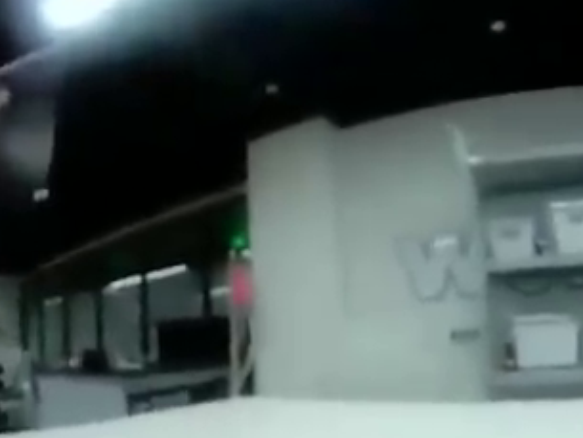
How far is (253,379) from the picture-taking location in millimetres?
2697

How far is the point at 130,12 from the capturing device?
206.0 centimetres

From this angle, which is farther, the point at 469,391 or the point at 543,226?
the point at 469,391

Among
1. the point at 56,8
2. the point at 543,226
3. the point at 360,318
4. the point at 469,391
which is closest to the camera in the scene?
the point at 56,8

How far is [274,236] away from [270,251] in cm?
11.6

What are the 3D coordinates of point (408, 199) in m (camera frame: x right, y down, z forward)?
(0.810, -0.161, 2.770)

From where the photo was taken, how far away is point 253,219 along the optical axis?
3.07 meters

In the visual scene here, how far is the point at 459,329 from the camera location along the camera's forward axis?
2.34m

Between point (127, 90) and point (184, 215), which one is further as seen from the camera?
point (184, 215)

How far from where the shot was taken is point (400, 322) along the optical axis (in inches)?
100.13

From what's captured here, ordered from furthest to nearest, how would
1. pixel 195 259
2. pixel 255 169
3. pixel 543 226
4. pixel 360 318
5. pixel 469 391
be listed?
pixel 195 259 → pixel 255 169 → pixel 360 318 → pixel 469 391 → pixel 543 226

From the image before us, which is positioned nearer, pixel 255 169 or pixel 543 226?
pixel 543 226

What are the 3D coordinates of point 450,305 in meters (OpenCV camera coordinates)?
(1.032, 0.502, 2.440)

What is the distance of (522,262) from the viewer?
1.81 m

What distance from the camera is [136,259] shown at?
166.02 inches

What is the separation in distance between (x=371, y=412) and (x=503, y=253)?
4.841 feet

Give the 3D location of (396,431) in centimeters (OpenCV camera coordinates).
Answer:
(20.3, 37.4, 65.0)

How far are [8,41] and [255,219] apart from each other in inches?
87.15

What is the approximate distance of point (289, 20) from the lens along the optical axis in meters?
2.33

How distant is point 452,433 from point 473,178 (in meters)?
1.88

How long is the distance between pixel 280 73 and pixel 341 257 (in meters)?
1.36

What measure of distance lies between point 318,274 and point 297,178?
0.74 m

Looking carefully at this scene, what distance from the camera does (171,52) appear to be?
2.48 m
